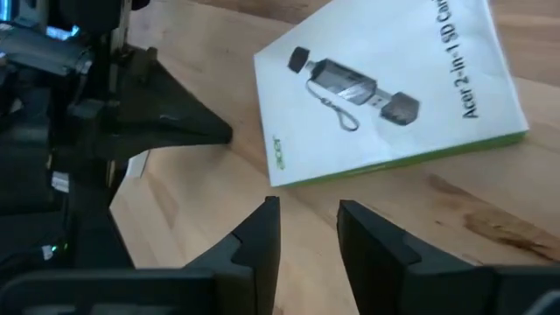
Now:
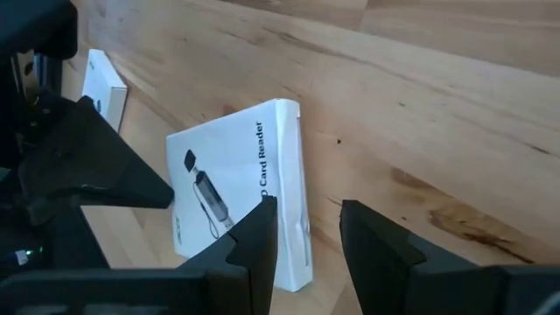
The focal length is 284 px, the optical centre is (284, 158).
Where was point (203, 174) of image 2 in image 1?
moved
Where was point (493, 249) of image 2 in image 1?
[528, 253]
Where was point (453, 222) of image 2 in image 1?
[488, 227]
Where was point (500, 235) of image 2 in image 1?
[535, 241]
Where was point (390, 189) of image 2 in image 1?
[426, 194]
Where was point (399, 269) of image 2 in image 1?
on the gripper
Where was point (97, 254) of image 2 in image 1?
[121, 251]
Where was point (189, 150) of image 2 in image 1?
moved
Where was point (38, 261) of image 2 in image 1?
[61, 256]
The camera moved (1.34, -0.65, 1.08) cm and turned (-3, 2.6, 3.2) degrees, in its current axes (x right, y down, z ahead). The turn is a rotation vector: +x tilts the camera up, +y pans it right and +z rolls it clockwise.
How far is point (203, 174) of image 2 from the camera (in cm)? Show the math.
Match in image 1: it moved, so can't triangulate
Depth ≈ 17.0 cm
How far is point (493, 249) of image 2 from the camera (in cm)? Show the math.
Match in image 1: (528, 253)
Lens distortion: small
With the camera's turn undone = (528, 253) rotated by (3, -2.6, -3.2) degrees = (507, 221)
Shift in y = 221 - 249 = -28 px
Pixels from centre = 221 - 158 = 63 px
Depth = (focal length × move down - pixels from centre × move ahead) / shift = (284 × (-0.65) - 63 × 1.08) / (-28) = (-184.6 - 68.04) / (-28) = -252.64 / (-28) = 9.0 cm
